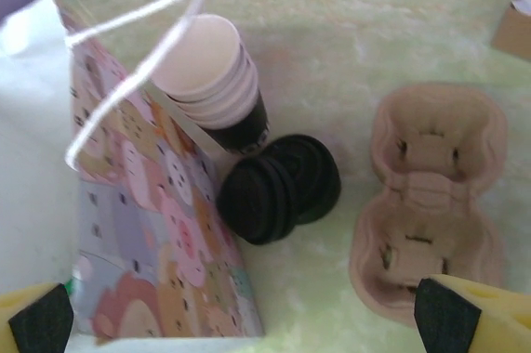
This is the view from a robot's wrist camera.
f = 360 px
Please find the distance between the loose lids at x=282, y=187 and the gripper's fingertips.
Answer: 25.1 cm
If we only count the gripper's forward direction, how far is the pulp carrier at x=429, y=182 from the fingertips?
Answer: 19.6 cm
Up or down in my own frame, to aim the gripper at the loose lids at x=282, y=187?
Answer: down
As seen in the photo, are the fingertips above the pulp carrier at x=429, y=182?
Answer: no
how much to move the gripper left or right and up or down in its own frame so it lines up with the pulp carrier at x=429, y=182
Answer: 16.1 cm to the right and 7.6 cm down
